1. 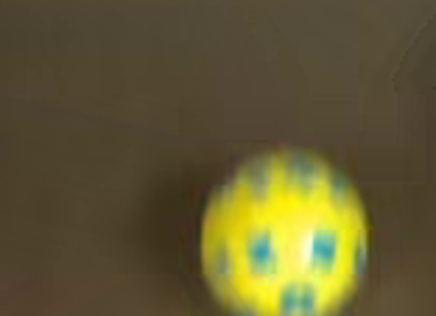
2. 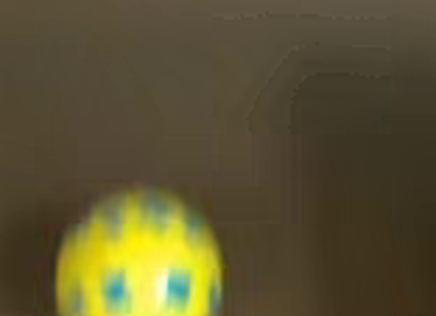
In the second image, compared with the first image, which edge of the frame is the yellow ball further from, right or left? right
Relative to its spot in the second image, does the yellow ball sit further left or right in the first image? right
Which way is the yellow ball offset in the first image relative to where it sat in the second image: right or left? right
